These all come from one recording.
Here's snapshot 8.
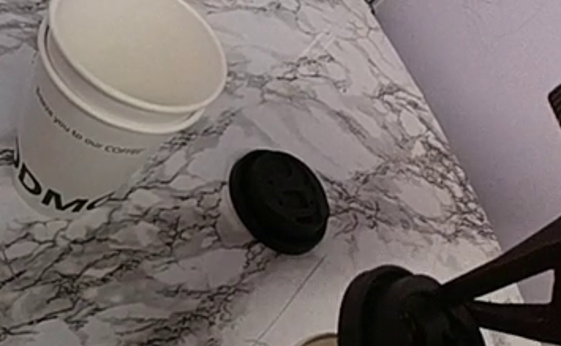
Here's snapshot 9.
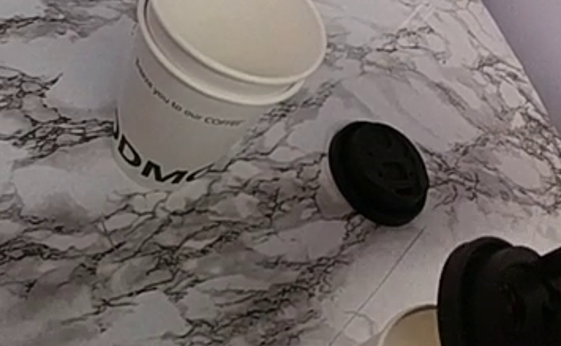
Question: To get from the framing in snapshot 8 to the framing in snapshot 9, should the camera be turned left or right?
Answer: Left.

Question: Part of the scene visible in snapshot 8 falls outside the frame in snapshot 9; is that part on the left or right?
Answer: Right.

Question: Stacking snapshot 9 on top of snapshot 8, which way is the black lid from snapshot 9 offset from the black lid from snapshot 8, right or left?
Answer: Right.

